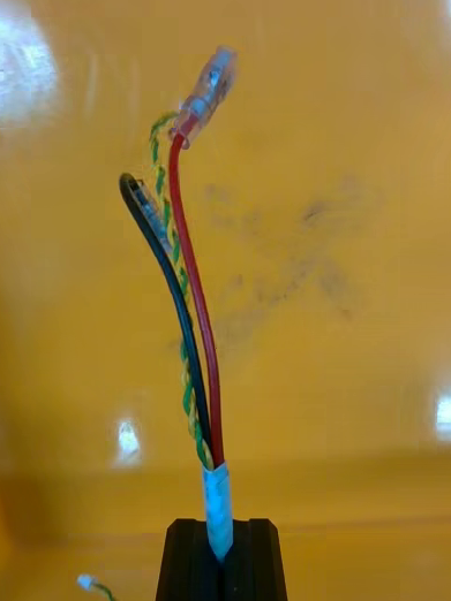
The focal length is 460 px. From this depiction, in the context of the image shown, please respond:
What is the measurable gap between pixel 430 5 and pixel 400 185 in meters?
0.058

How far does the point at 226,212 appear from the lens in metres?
0.175

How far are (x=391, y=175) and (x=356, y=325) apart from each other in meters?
0.061

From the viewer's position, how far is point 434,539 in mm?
219

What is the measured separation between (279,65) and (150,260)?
3.35 inches

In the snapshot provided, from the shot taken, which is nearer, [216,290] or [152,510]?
[216,290]

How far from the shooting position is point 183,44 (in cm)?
15.6

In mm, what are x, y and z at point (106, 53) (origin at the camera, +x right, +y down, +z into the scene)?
(-41, -85, 158)

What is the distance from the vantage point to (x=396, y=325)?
0.190 m

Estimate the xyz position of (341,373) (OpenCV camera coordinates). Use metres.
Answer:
(0.051, 0.032, 0.198)

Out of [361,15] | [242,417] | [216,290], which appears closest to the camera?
[361,15]

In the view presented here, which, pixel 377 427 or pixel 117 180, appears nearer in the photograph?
pixel 117 180

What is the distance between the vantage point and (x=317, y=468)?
21.6cm

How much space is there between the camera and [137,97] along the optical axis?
0.162m

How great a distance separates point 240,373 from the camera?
19.9cm

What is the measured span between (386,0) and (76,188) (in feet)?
0.411

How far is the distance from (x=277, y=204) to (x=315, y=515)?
0.157 meters

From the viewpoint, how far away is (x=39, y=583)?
21.7 centimetres

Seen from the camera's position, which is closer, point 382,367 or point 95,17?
point 95,17

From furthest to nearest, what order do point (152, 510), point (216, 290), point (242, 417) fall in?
point (152, 510), point (242, 417), point (216, 290)

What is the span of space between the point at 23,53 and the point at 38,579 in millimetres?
233

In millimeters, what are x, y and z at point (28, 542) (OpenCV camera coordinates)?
(-104, 128, 235)

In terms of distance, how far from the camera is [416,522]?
0.226 metres
